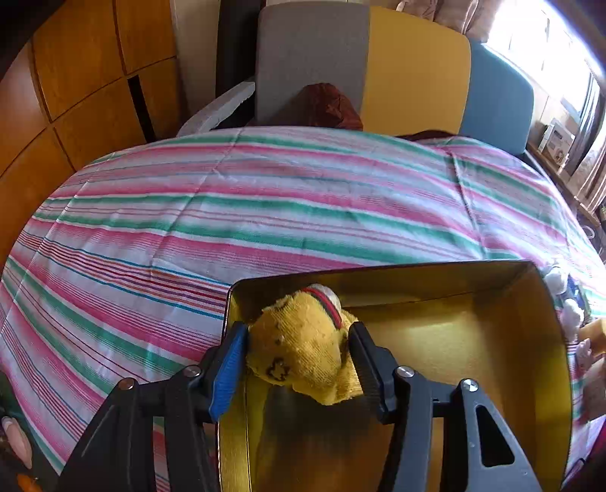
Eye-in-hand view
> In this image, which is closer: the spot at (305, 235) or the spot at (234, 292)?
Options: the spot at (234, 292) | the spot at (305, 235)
the spot at (234, 292)
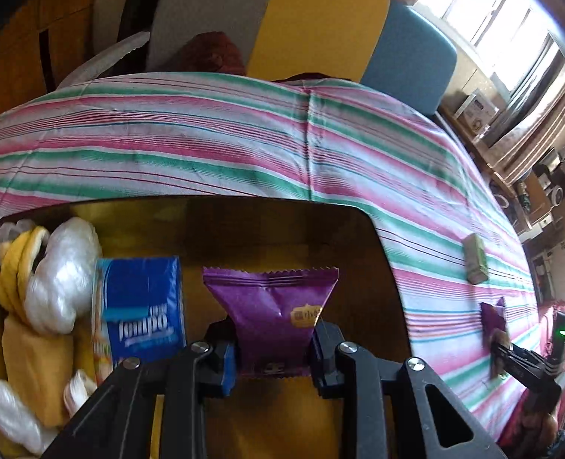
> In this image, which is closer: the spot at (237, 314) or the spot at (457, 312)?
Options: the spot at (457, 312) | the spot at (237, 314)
the spot at (237, 314)
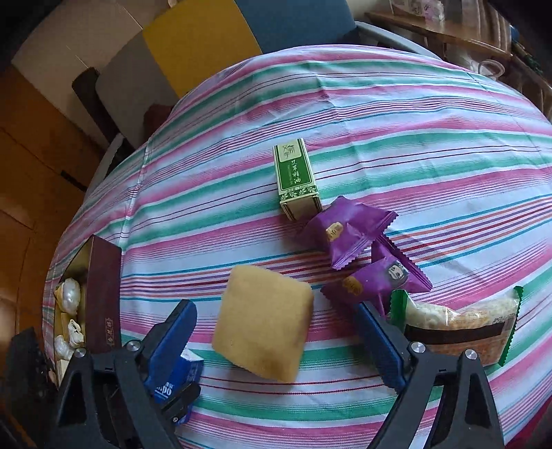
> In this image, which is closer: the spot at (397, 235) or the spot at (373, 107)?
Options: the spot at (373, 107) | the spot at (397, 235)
the spot at (397, 235)
